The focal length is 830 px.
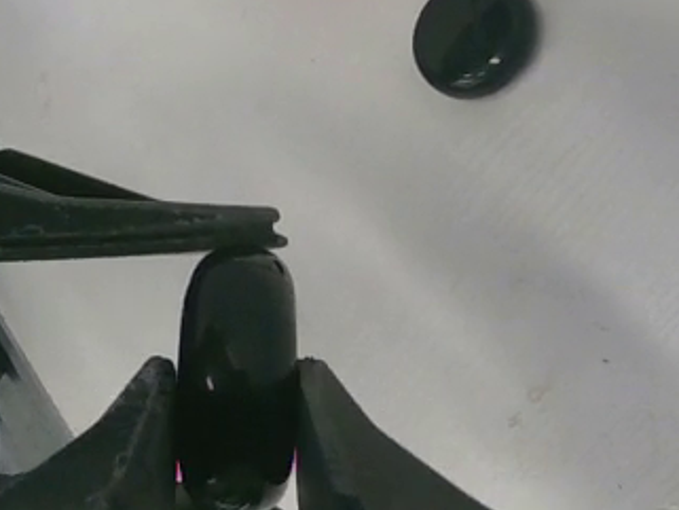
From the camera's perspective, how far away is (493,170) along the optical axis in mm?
336

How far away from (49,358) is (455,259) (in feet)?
0.823

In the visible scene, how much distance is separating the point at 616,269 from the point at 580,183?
3.5cm

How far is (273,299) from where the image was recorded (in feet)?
0.469

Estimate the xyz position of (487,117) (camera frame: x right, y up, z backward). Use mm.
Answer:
(58, 55, -339)

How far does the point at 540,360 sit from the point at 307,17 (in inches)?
7.44

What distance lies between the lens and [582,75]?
32.3cm

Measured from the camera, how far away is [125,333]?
430 millimetres

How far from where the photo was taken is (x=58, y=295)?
18.06 inches

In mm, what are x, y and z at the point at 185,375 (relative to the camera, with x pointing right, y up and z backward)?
(-26, -20, -135)

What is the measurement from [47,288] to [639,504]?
1.078ft

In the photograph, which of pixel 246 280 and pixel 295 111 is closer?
pixel 246 280

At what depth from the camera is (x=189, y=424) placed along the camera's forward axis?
0.438 feet

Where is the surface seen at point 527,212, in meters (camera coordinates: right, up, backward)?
(0.072, 0.016, -0.328)

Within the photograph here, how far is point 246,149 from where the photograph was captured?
1.310ft

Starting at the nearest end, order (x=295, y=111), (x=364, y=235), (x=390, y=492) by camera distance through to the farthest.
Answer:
1. (x=390, y=492)
2. (x=364, y=235)
3. (x=295, y=111)

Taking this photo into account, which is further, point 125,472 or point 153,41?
point 153,41

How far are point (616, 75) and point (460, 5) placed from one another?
0.211 ft

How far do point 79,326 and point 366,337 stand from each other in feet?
0.598

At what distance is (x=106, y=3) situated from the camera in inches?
18.10

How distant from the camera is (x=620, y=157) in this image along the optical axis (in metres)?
0.313

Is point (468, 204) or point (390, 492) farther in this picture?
point (468, 204)

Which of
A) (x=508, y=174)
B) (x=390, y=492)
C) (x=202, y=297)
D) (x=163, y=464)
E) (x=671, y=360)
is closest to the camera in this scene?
(x=390, y=492)
